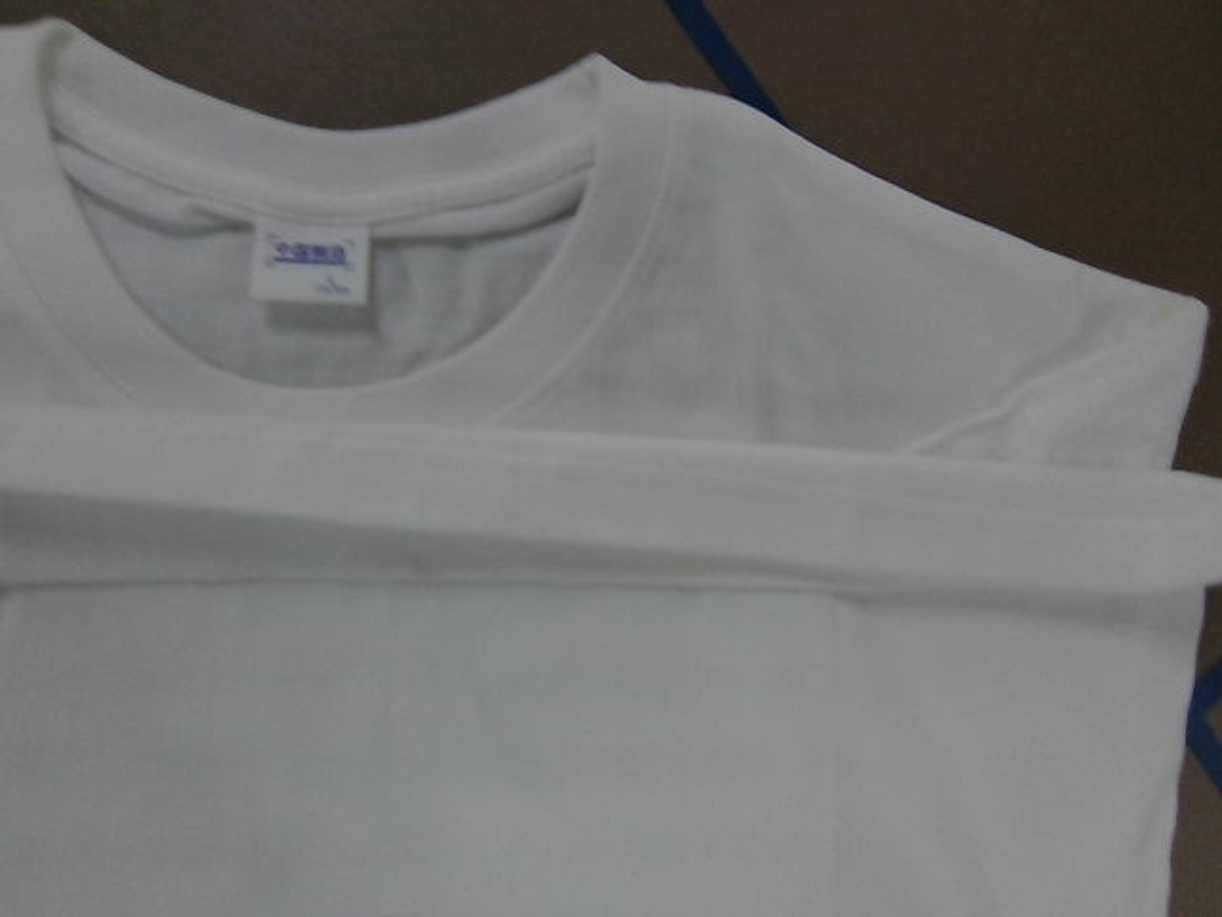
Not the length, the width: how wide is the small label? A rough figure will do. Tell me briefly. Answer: Close to 2 cm.
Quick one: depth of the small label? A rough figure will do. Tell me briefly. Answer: Estimated at 24 cm.
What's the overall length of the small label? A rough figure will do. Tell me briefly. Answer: Around 3 cm long.
